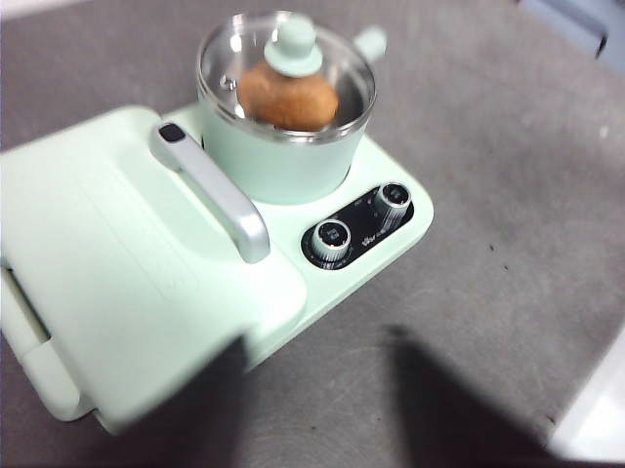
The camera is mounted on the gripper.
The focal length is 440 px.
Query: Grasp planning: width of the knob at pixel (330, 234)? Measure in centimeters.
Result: 3.4 centimeters
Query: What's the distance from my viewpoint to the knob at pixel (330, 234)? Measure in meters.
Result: 0.399 meters
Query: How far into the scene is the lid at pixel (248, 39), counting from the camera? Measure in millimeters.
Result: 406 millimeters
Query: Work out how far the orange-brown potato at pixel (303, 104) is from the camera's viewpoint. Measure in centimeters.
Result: 38.9 centimeters
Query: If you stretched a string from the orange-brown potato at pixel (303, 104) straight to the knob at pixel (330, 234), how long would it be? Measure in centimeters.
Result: 11.7 centimeters
